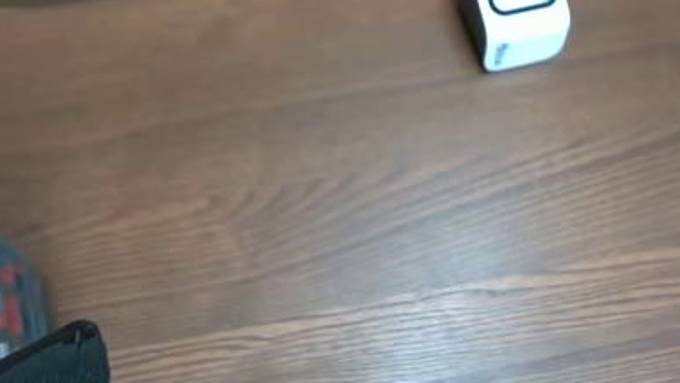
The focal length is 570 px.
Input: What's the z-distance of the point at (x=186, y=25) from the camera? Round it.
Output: 0.62 meters
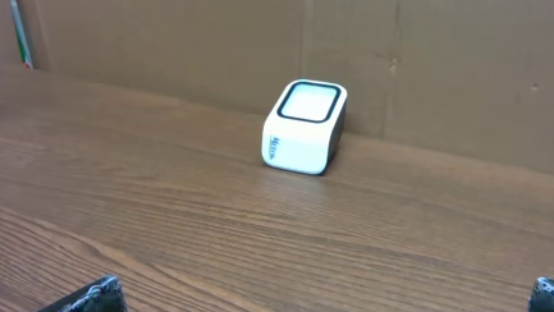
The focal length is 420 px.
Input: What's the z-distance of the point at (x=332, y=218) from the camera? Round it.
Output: 0.45 meters
